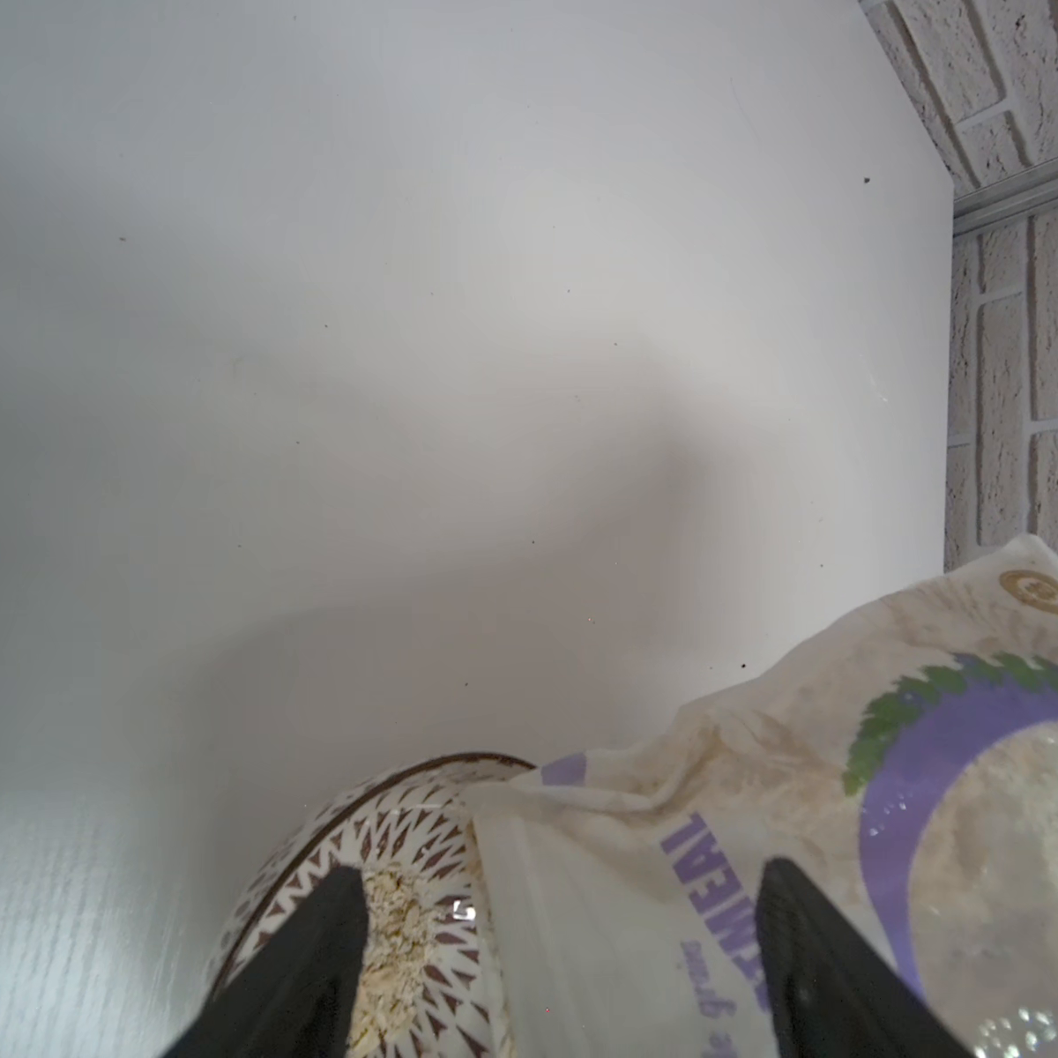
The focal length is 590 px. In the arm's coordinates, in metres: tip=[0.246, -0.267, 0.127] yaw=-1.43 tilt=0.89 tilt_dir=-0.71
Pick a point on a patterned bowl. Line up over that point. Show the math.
Patterned bowl: pixel (376, 816)
Going straight down, the gripper lands at: (379, 776)
Error right in the picture ≈ -0.001 m
Error up in the picture ≈ -0.008 m
Picture right, in the arm's axes = (cos(yaw), sin(yaw)) = (cos(-1.43), sin(-1.43)) = (0.140, -0.990)
Picture up, in the arm's axes = (-sin(yaw), cos(yaw)) = (0.990, 0.140)
Move = error right · picture right + error up · picture up = -0.001 · (0.140, -0.990) + (-0.008) · (0.990, 0.140) = (-0.008, 0.000) m
Goal = tip + move = (0.246, -0.267) + (-0.008, 0.000) = (0.238, -0.267) m
Length of the move = √((-0.008)² + 0.000²) = 0.008 m
Lined up to begin with (within 0.02 m)? 0.008 < 0.02, so yes
